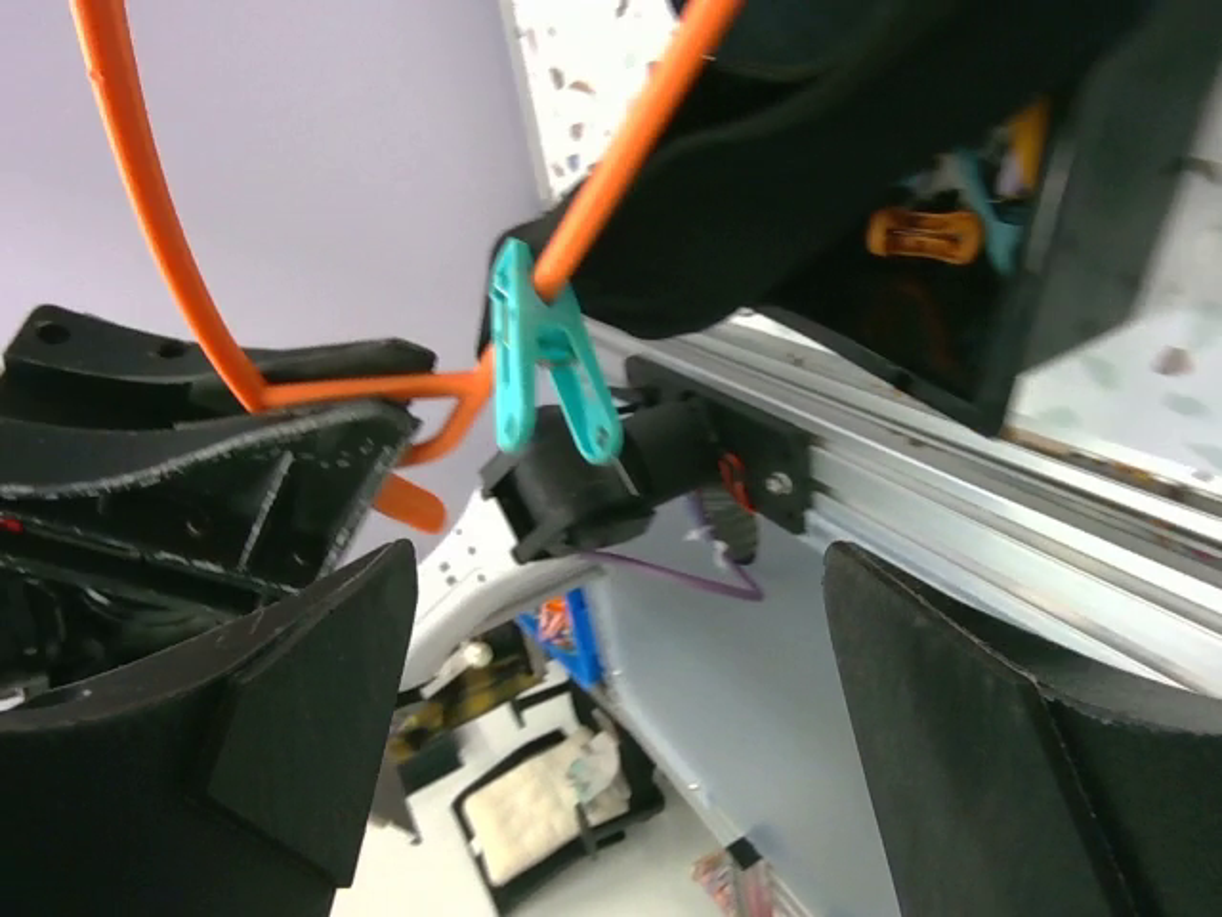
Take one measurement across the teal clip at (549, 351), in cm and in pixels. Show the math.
Real size ≈ 2.3 cm
Opposite edges: (493, 353), (594, 350)
Apparent size = √((594 - 493)² + (353 - 350)²) = 101 px
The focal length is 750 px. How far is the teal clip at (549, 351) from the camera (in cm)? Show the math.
Depth = focal length × real size / apparent size = 750 × 2.3 / 101 = 17.1 cm
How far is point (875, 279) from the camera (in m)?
0.284
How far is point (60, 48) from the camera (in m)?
0.499
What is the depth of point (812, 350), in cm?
39.7
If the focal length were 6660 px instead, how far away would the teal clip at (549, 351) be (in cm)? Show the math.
Depth = focal length × real size / apparent size = 6660 × 2.3 / 101 = 151.7 cm
